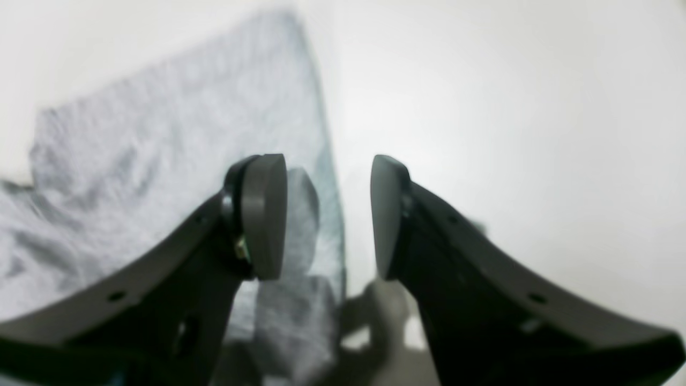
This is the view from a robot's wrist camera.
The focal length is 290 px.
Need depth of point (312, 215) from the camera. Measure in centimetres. Looks like 15.0 cm.
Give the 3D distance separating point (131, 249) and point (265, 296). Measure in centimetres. About 9.5 cm.
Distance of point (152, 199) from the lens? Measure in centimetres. Close to 17.4 cm.
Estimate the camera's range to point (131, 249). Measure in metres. The camera is 0.176 m from point (131, 249).
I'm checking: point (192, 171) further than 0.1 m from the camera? yes
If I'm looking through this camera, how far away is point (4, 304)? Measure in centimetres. 18.3 cm or so.
